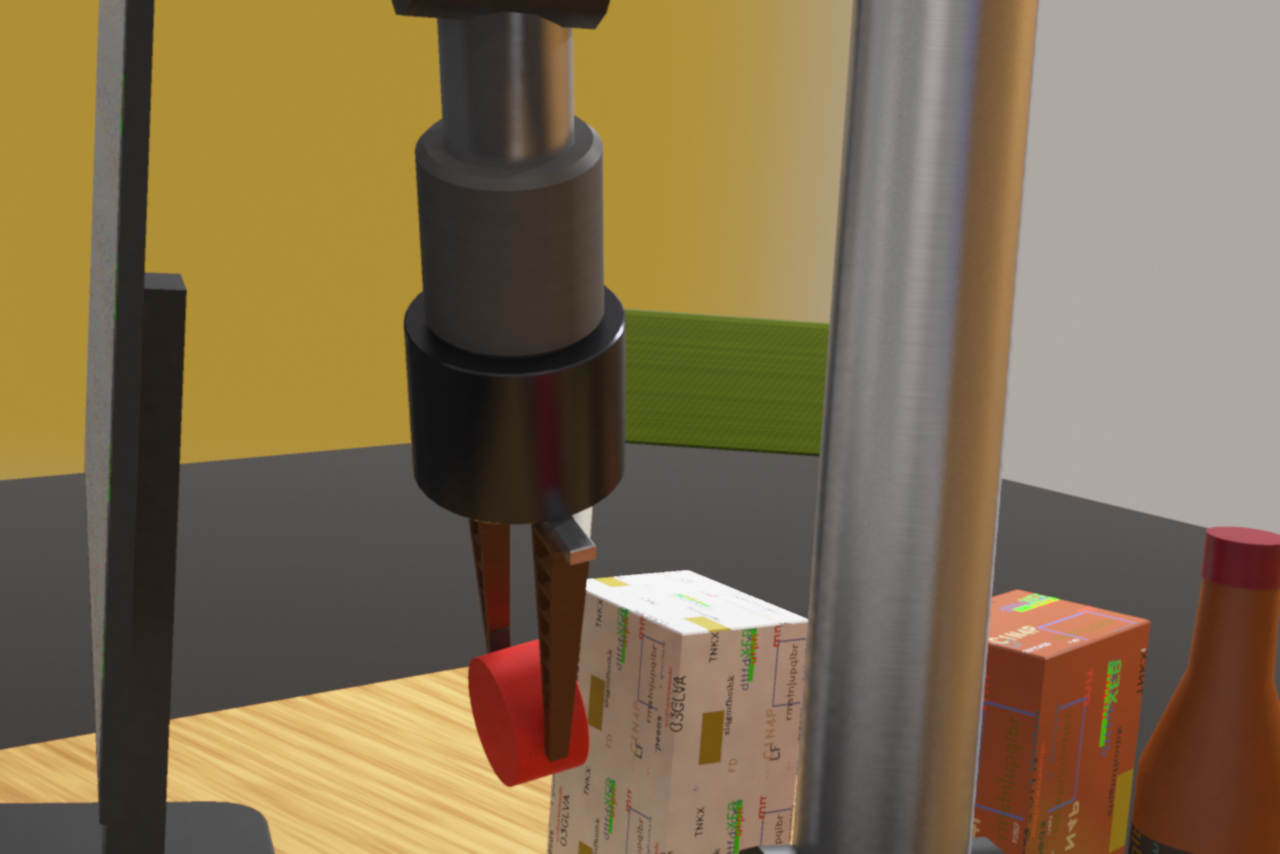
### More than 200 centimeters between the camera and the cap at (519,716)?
No

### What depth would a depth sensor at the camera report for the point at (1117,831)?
98.4 centimeters

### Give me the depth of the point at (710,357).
285.4 centimeters

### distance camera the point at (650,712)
96.9 centimeters

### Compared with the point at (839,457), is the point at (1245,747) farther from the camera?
Yes

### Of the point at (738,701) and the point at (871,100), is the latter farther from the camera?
No

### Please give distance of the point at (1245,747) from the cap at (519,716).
26.8 centimeters

